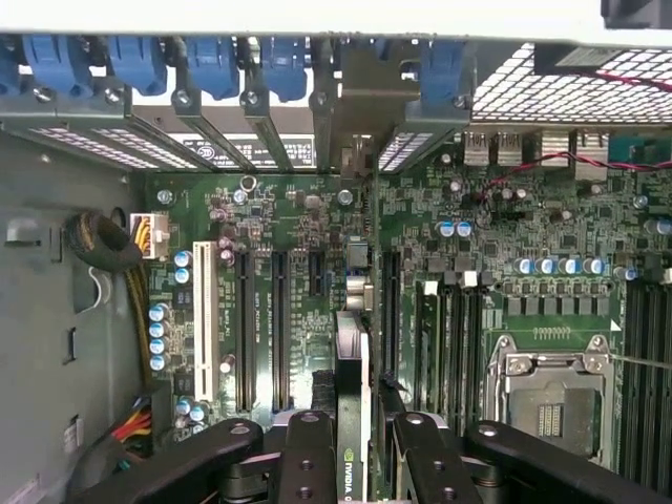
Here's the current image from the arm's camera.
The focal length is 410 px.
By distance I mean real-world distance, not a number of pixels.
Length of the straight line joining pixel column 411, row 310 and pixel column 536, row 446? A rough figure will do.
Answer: roughly 143mm
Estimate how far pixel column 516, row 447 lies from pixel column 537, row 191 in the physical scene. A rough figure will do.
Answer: Looks like 179mm.
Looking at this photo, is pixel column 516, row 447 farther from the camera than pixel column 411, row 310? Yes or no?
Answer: No
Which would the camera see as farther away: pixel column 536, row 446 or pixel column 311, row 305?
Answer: That's pixel column 311, row 305.
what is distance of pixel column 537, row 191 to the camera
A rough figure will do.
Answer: About 233mm.
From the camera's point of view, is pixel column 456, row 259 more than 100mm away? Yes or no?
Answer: Yes
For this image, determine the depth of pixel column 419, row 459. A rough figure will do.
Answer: Around 85mm.
